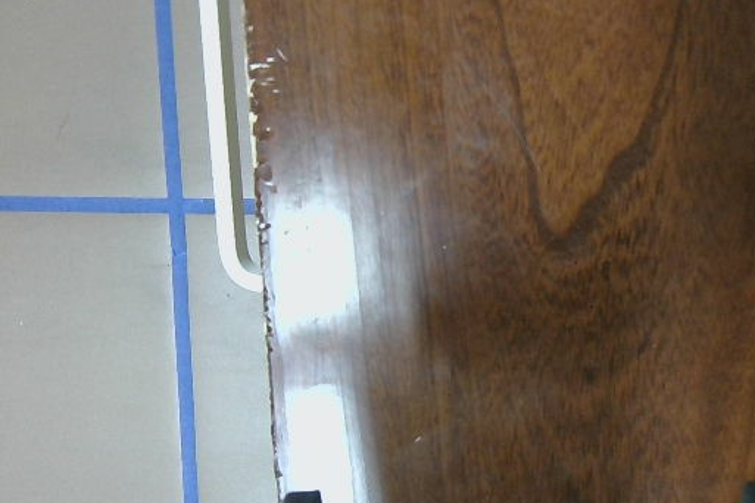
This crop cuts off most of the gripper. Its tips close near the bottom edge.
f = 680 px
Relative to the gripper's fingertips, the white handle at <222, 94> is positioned 117 mm to the left, 110 mm up and 132 mm forward.
